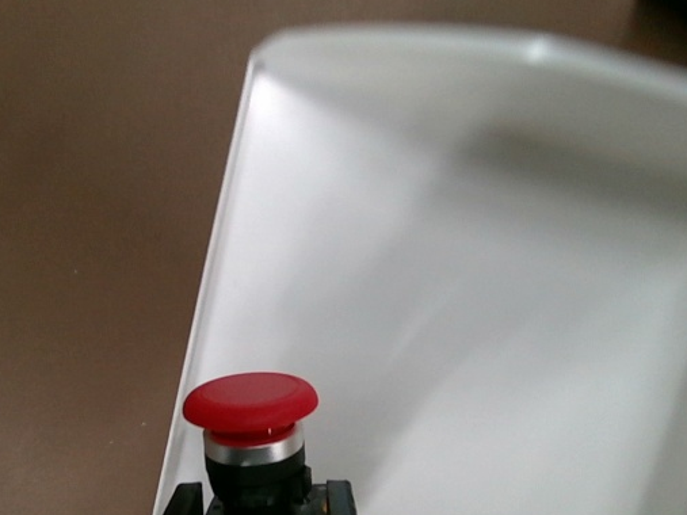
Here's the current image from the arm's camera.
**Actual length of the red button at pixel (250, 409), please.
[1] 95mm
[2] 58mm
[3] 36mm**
3

